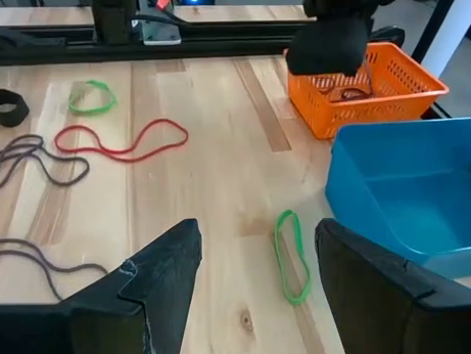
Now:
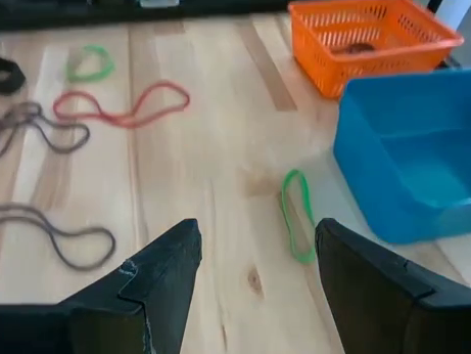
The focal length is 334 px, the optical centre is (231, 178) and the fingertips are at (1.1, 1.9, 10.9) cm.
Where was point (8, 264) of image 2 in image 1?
[1, 300]
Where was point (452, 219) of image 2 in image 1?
[438, 265]
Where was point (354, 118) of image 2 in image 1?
[345, 161]
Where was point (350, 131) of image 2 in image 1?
[342, 173]
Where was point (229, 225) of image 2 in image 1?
[223, 265]
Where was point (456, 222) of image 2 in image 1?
[442, 268]
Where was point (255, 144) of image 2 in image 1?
[250, 184]
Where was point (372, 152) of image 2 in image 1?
[362, 198]
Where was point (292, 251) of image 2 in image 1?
[283, 292]
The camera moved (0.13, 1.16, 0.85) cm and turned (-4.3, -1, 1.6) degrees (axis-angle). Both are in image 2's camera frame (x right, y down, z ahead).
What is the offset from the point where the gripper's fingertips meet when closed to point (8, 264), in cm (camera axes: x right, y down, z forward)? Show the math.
Match in image 1: (1, 300)
Lens distortion: small
Without the rotation = (1, 300) rotated by (4.3, 1, -1.6) degrees = (18, 277)
Disparity in y = 277 − 264 = 13 px
Pixels from centre = 277 − 178 = 99 px
Depth = (focal length × move down − pixels from centre × move ahead) ÷ disparity = (334 × 1.16 − 99 × 0.85) ÷ 13 = (387.44 − 84.15) ÷ 13 = 303.29 ÷ 13 = 23.3 cm
Right of the camera ≈ -15.8 cm
Down from the camera ≈ 6.1 cm
From the fingertips = (right, down, depth) − fingertips = (-15.8, 6.1, 23.3) − (1.1, 1.9, 10.9) = (-16.9, 4.2, 12.4) cm
Is that point where the fingertips would close? no
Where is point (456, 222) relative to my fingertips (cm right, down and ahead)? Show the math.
Match in image 1: (442, 268)
Lens distortion: small
Without the rotation = (442, 268) rotated by (4.3, 1, -1.6) degrees = (449, 237)
Disparity in y = 237 − 222 = 15 px
Pixels from centre = 237 − 178 = 59 px
Depth = (focal length × move down − pixels from centre × move ahead) ÷ disparity = (334 × 1.16 − 59 × 0.85) ÷ 15 = (387.44 − 50.15) ÷ 15 = 337.29 ÷ 15 = 22.5 cm
Right of the camera = (x − centre x) × depth ÷ focal length = (456 − 231) × 22.5 ÷ 334 = 15.2 cm
Down from the camera = (y − centre y) × depth ÷ focal length = (222 − 178) × 22.5 ÷ 334 = 3.0 cm
From the fingertips = (right, down, depth) − fingertips = (15.2, 3.0, 22.5) − (1.1, 1.9, 10.9) = (14.1, 1.1, 11.6) cm
Is that point where the fingertips would close? no
